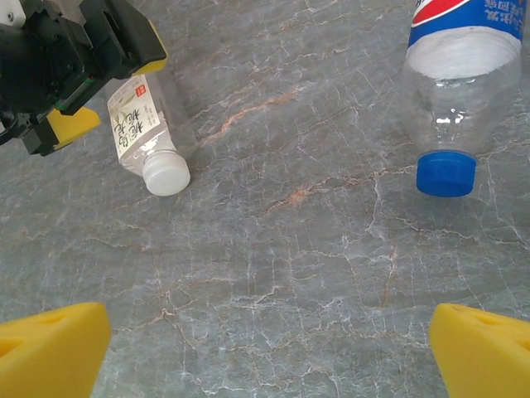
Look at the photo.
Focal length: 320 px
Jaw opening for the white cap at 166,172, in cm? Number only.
3.9

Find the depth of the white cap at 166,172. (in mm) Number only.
282

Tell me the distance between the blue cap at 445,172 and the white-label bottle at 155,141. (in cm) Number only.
23.1

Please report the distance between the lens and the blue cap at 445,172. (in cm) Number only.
17.8

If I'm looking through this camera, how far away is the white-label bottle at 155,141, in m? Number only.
0.289

